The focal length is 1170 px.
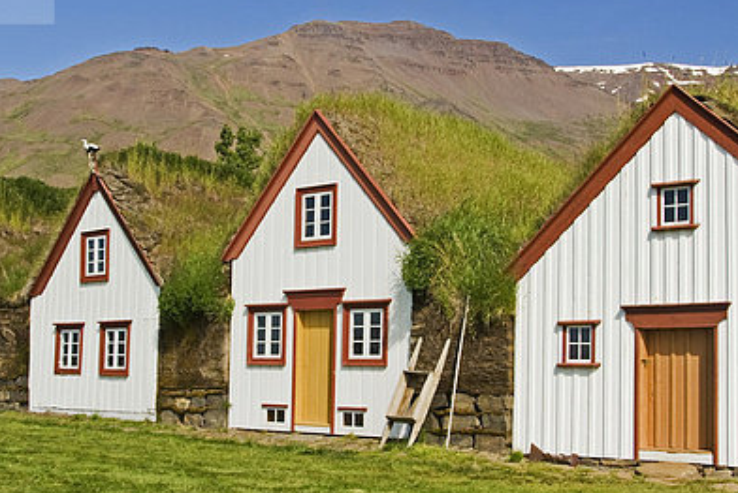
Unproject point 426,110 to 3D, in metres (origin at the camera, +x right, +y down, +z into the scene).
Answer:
(1.44, -3.42, 29.39)

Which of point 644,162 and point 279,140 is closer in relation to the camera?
point 644,162

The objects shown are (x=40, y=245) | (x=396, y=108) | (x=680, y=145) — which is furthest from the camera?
(x=40, y=245)

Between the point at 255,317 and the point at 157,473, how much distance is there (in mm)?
8802

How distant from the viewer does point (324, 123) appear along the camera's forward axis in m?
24.7

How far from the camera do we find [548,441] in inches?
778

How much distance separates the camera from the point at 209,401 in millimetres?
25816

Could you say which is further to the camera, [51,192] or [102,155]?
[51,192]

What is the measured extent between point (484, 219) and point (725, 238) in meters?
4.76

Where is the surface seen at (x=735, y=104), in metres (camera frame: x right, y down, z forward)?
(5.97, -2.32, 19.26)

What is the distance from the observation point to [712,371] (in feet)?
60.1

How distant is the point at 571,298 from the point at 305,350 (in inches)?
268

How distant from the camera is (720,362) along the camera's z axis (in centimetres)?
1811

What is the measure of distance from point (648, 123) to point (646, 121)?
0.19 ft

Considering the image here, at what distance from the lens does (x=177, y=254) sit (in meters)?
28.0

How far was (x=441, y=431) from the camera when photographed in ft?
68.8

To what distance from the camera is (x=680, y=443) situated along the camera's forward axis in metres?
18.6

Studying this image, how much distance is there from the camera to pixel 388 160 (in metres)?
24.8

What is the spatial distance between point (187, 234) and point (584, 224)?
12599 millimetres

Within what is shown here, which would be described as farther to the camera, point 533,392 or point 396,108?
point 396,108

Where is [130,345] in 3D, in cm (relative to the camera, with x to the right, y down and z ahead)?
(-575, 239, 2802)

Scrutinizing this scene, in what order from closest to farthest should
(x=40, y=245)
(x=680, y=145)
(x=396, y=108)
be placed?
(x=680, y=145)
(x=396, y=108)
(x=40, y=245)

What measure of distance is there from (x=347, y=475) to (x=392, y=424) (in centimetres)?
446
